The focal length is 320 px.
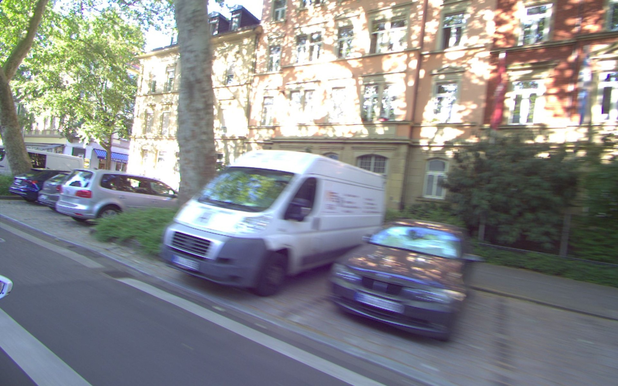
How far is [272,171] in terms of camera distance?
5.73m

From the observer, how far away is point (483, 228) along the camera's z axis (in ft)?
39.5

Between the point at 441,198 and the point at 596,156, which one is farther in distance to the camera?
the point at 441,198

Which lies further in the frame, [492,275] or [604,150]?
[604,150]

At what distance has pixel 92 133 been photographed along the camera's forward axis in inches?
987

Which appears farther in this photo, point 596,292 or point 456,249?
point 596,292

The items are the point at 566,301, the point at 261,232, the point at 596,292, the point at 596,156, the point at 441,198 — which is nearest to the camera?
the point at 261,232

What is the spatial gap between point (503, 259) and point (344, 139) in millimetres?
9696

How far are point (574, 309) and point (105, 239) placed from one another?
10.1 metres

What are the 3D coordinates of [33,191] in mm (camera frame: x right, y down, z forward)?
(-10086, -349, 11592)

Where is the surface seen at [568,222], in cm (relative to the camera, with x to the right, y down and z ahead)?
(873, 68, 1075)

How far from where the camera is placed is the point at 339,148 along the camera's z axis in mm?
17569

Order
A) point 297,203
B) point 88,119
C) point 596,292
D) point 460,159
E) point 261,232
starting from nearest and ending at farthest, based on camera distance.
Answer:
point 261,232, point 297,203, point 596,292, point 460,159, point 88,119

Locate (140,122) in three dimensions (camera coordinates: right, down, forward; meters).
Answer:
(-15.64, -7.00, 29.25)

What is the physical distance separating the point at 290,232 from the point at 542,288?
7099 mm

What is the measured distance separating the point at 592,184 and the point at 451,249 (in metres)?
6.73

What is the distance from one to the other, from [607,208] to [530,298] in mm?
5349

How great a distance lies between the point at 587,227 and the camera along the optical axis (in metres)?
10.1

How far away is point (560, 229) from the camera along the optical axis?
37.8 feet

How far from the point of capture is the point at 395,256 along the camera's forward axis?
4741 millimetres

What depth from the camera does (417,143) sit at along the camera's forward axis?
628 inches

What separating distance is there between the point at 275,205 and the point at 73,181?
7.62m

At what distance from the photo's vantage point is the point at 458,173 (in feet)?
40.9
